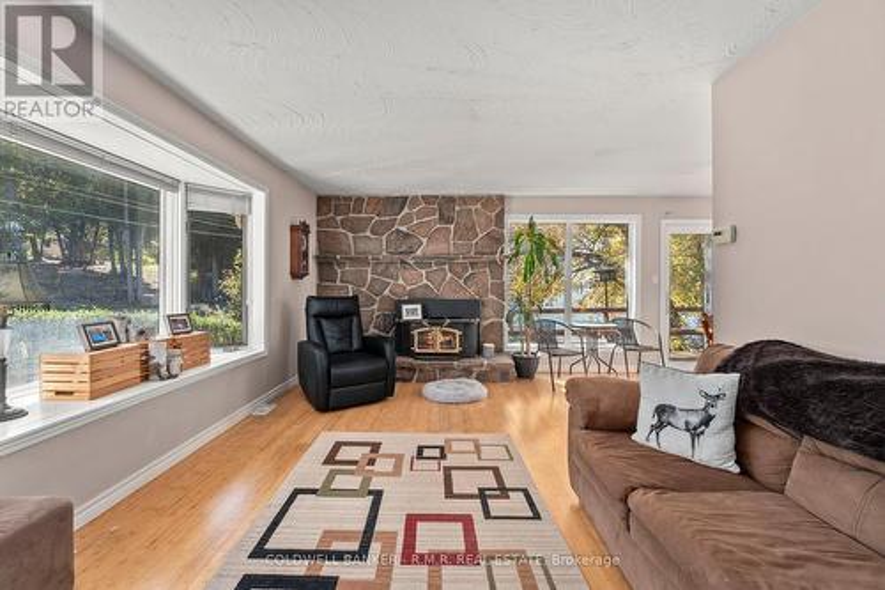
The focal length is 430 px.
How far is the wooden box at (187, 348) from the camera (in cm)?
320.7
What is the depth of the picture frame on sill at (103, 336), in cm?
253.9
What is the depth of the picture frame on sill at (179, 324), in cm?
328.6
